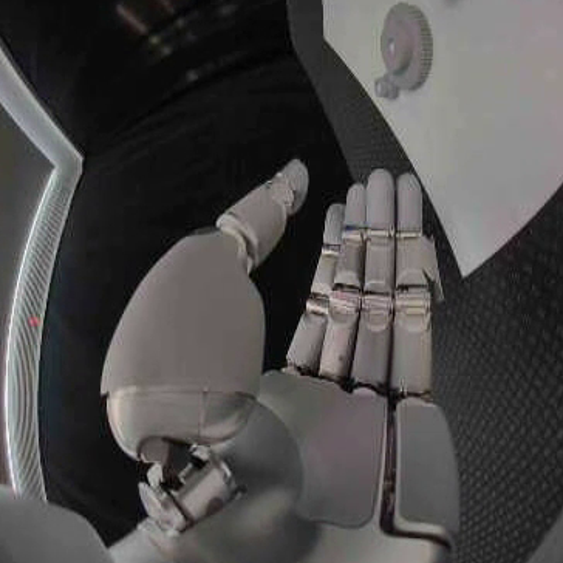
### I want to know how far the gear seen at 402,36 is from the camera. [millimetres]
98

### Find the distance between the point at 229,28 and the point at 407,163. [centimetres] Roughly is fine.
116

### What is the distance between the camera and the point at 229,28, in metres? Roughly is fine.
0.75

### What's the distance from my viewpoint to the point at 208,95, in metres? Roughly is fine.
0.96

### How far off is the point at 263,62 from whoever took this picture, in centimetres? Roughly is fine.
94

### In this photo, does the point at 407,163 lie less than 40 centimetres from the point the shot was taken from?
Yes.

